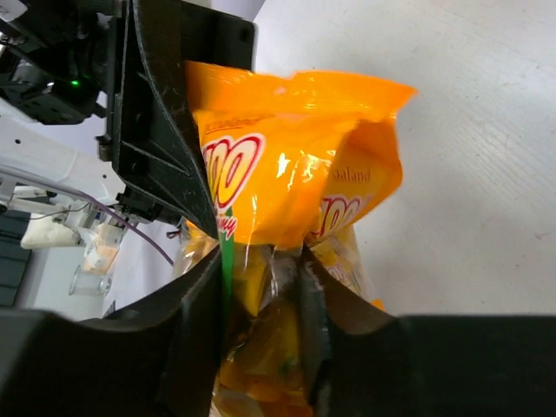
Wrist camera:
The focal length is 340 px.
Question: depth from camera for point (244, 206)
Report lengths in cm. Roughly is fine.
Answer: 12 centimeters

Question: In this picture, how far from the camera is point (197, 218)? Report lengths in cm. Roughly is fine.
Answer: 17 centimeters

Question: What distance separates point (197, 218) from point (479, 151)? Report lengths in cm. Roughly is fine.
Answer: 21 centimeters

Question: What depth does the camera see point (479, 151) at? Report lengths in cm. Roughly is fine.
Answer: 25 centimeters

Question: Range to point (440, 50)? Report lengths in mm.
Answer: 311 millimeters

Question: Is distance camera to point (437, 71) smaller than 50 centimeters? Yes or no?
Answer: yes

